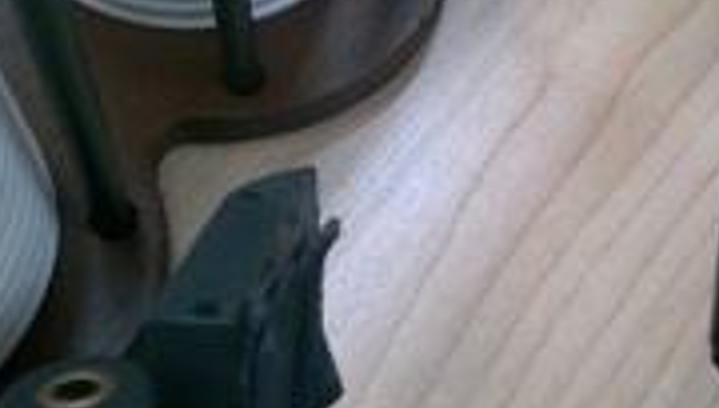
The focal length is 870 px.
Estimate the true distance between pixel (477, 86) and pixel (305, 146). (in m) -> About 0.041 m.
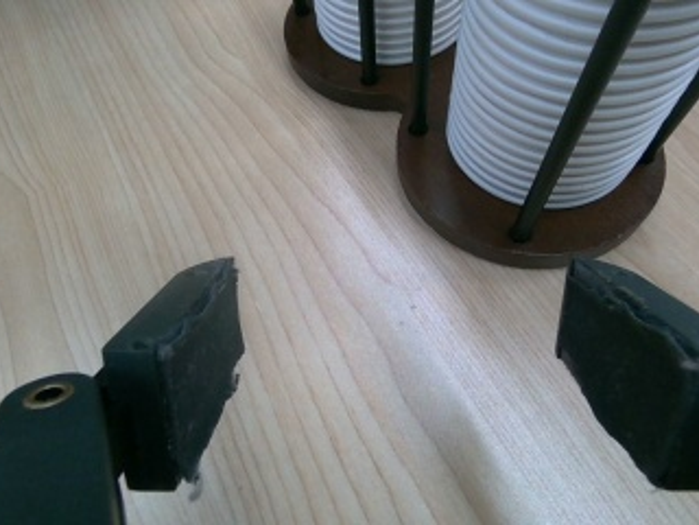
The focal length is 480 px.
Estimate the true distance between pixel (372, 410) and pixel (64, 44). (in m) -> About 0.267 m.
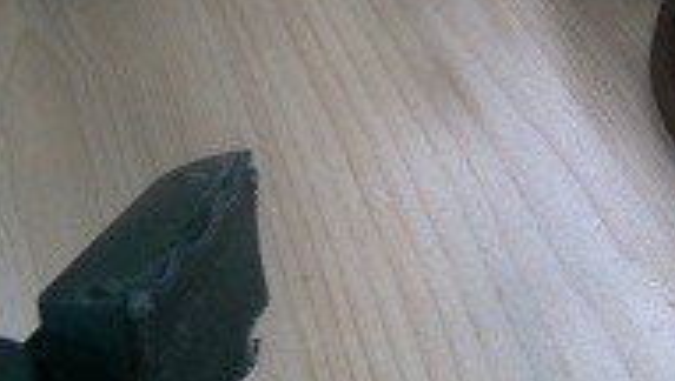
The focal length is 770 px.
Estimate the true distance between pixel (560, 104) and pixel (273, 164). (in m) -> About 0.080 m.
